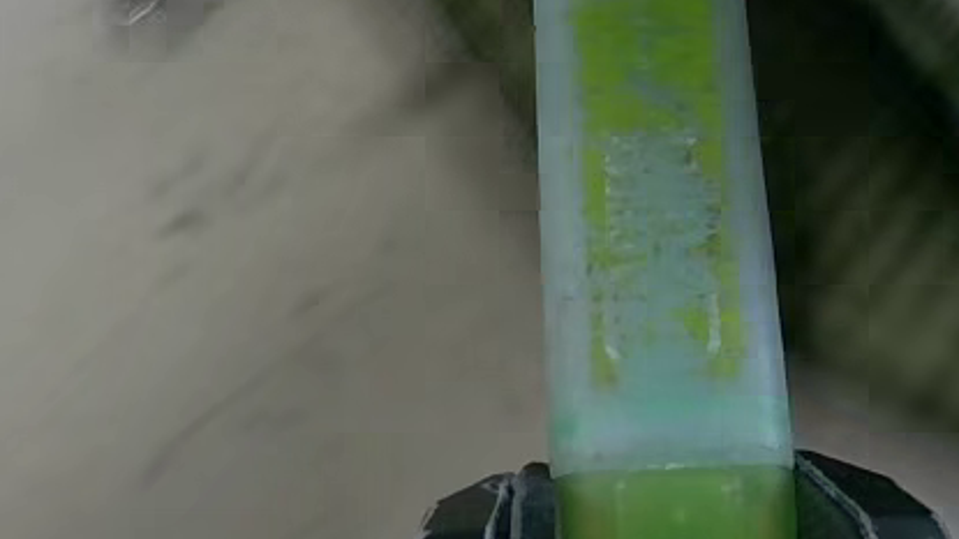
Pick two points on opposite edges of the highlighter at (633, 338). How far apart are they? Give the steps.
Actual span ≈ 2.4 cm
Edge pixels: (547, 345), (782, 326)
Span in pixels = √((782 - 547)² + (345 - 326)²) = 236 px
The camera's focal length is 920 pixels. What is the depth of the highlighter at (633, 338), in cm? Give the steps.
Depth = focal length × actual span / span in pixels = 920 × 2.4 / 236 = 9.4 cm
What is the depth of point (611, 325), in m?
0.09
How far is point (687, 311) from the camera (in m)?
0.09
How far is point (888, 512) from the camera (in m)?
0.08
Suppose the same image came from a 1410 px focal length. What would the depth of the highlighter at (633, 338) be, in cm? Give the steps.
Depth = focal length × actual span / span in pixels = 1410 × 2.4 / 236 = 14.3 cm
